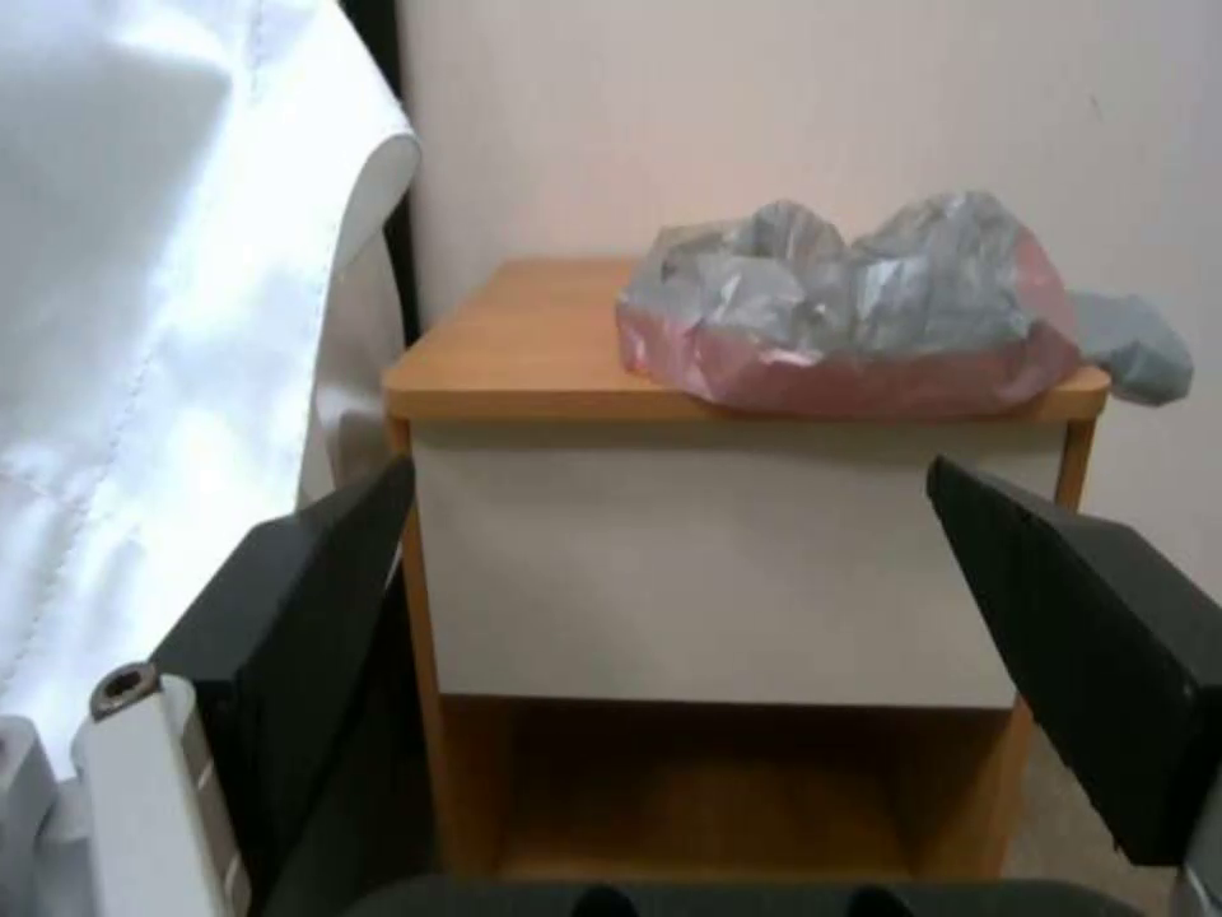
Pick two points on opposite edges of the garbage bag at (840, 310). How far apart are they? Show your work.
True span ~ 25.2 cm
Edges: (618, 322), (1067, 298)
Apparent span = sqrt((1067 - 618)**2 + (322 - 298)**2) = 450 px
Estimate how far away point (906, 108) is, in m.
0.580
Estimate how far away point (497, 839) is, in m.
0.550
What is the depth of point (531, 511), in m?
0.359
